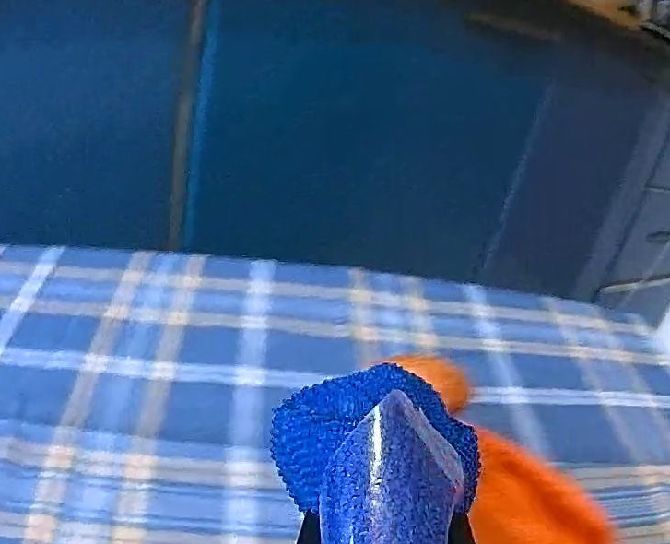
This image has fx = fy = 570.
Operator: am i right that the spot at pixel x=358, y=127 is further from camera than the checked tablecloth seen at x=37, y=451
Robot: Yes
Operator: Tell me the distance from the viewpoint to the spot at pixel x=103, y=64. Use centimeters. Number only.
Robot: 44.9
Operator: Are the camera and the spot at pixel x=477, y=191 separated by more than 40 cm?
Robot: Yes
